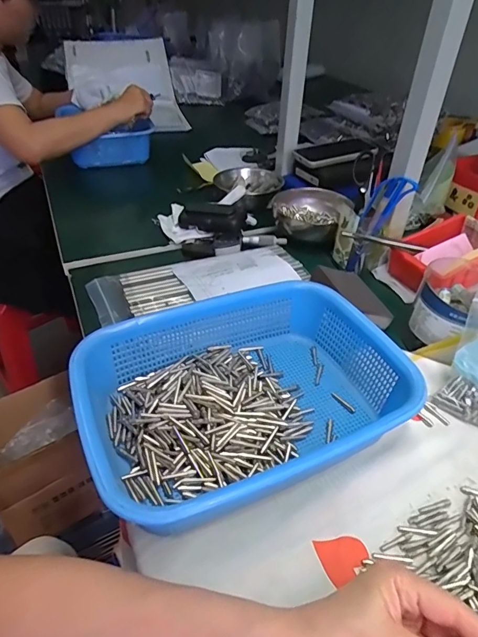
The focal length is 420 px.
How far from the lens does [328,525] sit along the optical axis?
33.9cm

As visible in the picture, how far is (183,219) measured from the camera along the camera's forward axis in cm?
67.2

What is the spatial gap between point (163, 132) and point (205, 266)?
0.67 m

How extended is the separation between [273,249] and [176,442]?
1.172ft

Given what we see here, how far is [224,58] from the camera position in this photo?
1387 mm

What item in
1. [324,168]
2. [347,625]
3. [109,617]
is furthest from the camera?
[324,168]

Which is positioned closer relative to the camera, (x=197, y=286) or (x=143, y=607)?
(x=143, y=607)

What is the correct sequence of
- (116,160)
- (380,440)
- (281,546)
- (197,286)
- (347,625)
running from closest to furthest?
(347,625)
(281,546)
(380,440)
(197,286)
(116,160)

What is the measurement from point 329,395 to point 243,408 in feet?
0.32

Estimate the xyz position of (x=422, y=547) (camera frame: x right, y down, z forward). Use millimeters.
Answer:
(143, 179, 328)

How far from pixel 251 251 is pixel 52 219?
53.5 cm

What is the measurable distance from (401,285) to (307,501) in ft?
1.21

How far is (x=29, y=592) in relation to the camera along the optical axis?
0.847ft

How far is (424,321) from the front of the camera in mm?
466

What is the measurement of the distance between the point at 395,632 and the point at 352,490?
0.14 meters

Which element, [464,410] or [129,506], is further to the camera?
[464,410]

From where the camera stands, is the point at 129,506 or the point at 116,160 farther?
the point at 116,160

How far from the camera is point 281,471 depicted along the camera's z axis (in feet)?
0.98

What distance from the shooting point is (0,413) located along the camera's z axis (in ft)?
2.91

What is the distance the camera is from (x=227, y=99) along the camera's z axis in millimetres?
1411

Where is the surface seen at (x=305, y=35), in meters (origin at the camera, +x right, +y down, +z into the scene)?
(0.106, -0.449, 0.666)

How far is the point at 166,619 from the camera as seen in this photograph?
0.25 m

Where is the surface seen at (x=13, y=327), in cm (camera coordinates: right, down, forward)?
(-69.7, 2.7, 130.2)
